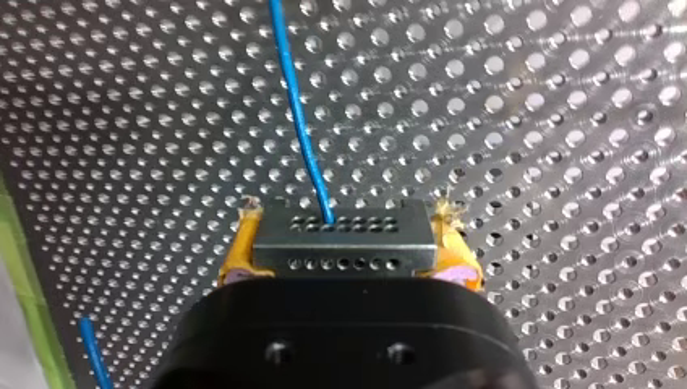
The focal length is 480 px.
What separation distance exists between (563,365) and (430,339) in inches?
10.81

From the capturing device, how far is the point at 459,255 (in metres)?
0.12

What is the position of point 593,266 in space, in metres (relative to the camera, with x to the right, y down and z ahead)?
(0.142, 0.037, 0.274)

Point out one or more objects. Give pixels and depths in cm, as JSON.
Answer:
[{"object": "grey connector", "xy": [341, 240], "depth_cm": 11.4}]

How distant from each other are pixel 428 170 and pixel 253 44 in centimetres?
13.2

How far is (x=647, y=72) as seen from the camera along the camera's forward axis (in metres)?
0.23

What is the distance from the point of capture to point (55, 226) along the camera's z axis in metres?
0.43

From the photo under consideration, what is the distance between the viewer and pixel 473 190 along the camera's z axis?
284 millimetres

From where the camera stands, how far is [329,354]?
0.07m

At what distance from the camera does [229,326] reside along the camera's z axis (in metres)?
0.08

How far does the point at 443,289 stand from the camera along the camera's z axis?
85 millimetres

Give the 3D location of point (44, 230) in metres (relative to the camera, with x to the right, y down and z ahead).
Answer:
(-0.265, 0.027, 0.435)

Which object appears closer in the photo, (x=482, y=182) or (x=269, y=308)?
(x=269, y=308)

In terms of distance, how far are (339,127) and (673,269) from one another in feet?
0.66

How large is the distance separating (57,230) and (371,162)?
302 millimetres

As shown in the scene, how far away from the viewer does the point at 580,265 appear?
27.7 centimetres

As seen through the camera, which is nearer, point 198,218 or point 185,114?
point 185,114

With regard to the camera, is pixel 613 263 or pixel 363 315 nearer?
pixel 363 315
